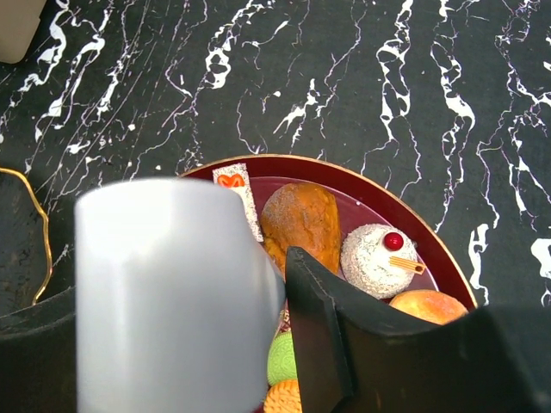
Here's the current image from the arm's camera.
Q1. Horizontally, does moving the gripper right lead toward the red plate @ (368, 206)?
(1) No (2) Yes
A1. (2) Yes

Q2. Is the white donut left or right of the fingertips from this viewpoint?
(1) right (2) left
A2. (1) right

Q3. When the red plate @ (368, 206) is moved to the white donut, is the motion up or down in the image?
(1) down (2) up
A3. (1) down

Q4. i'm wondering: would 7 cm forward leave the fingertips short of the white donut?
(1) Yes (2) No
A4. (2) No

